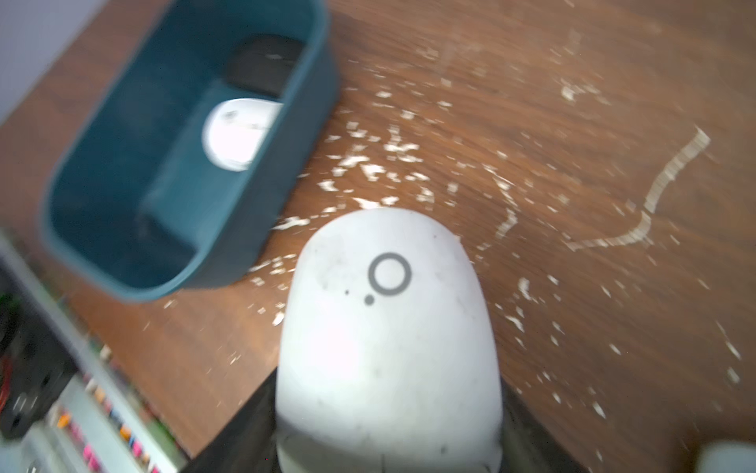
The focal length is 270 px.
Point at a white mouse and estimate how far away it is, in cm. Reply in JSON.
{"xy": [390, 385], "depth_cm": 5.4}
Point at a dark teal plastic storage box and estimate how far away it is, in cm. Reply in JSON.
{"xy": [158, 222], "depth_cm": 24.4}
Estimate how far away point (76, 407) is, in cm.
21.8
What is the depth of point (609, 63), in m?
0.211
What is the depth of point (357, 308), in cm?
6.0
